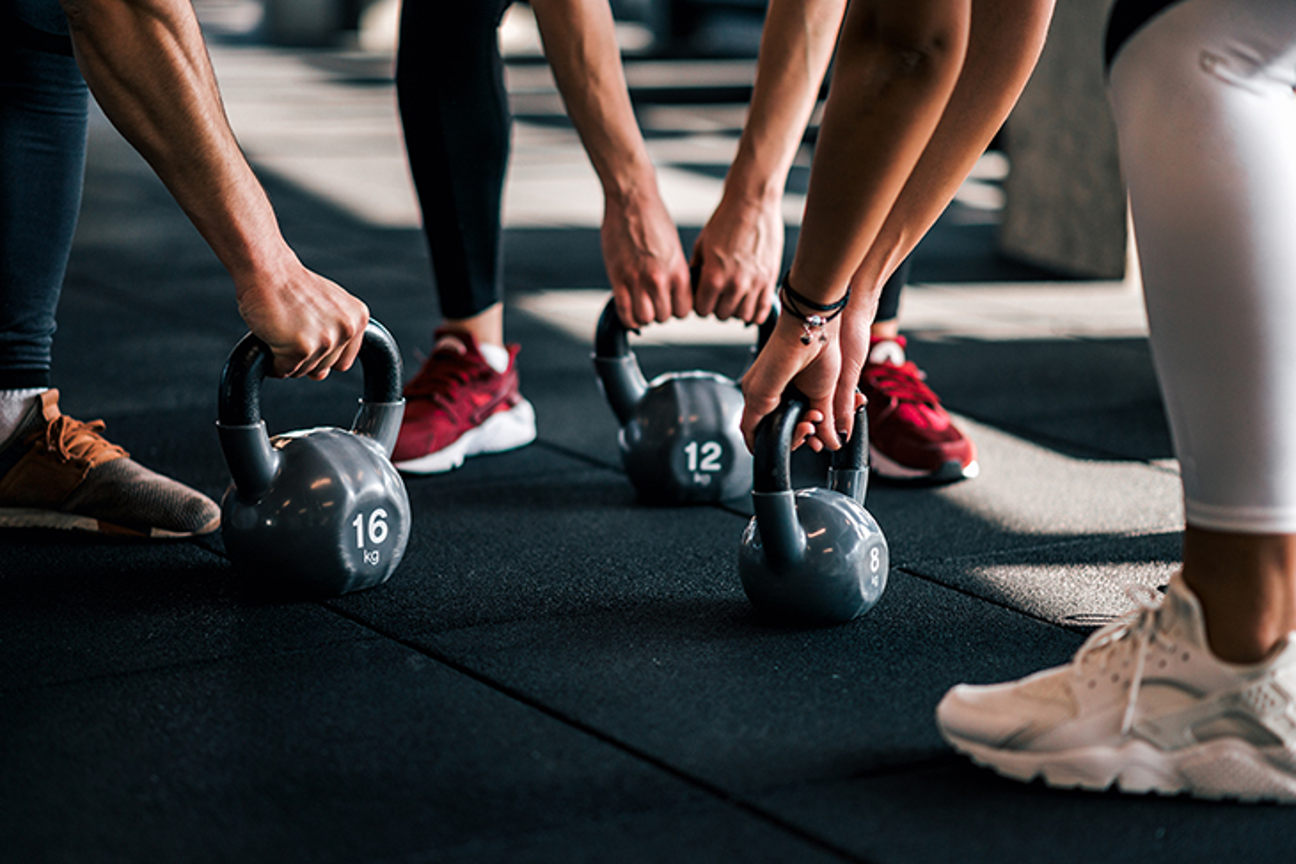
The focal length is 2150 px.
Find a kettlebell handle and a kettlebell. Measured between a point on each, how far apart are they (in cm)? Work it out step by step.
Kettlebell handle: pixel (251, 423), depth: about 206.5 cm
Kettlebell: pixel (313, 481), depth: about 210.6 cm
Difference across the image: about 7.8 cm
Depth difference = 210.6 - 206.5 = 4.1 cm
Total distance = sqrt(difference across the image^2 + depth difference^2) = sqrt(7.8^2 + 4.1^2) = 8.8 cm
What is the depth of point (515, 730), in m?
1.864
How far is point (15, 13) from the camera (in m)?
2.278
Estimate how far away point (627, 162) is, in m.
2.395
